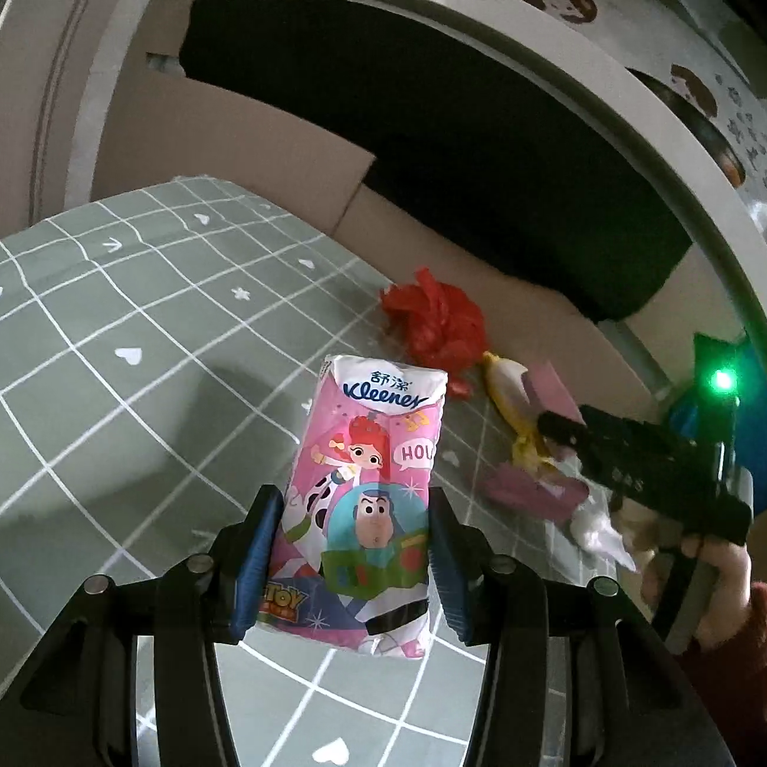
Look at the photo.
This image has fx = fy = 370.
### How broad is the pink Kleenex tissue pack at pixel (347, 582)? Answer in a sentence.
To fit around the pink Kleenex tissue pack at pixel (347, 582), the fingers should spread 4.4 centimetres.

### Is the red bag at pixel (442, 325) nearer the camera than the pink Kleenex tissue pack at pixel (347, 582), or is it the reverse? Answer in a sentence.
Between the red bag at pixel (442, 325) and the pink Kleenex tissue pack at pixel (347, 582), the one more in the foreground is the pink Kleenex tissue pack.

